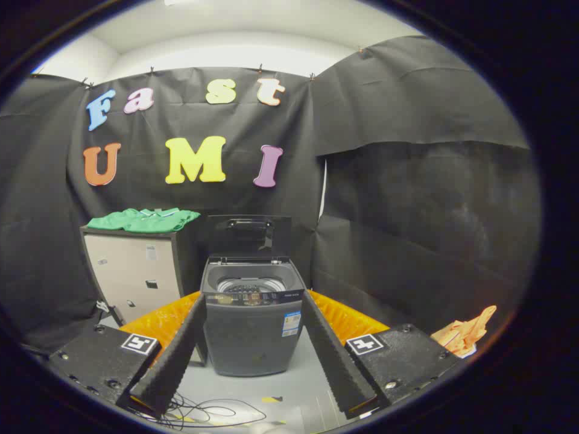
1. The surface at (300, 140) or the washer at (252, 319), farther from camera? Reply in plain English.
Given the surface at (300, 140) and the washer at (252, 319), the farther one from the lens is the surface at (300, 140).
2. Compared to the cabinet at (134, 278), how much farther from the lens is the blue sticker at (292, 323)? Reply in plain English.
The distance from the camera to the blue sticker at (292, 323) exceeds that to the cabinet at (134, 278) by 0.147 m.
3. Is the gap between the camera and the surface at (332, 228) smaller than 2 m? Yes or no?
Yes
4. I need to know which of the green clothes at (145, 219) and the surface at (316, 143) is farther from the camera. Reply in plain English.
Ranking the green clothes at (145, 219) and the surface at (316, 143) by depth, the farther comes out as the surface at (316, 143).
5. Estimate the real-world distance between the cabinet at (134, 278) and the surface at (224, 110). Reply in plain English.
The distance separating the cabinet at (134, 278) and the surface at (224, 110) is roughly 1.142 m.
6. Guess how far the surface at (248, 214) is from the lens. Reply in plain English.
From where the picture was taken, the surface at (248, 214) is about 1.229 m away.
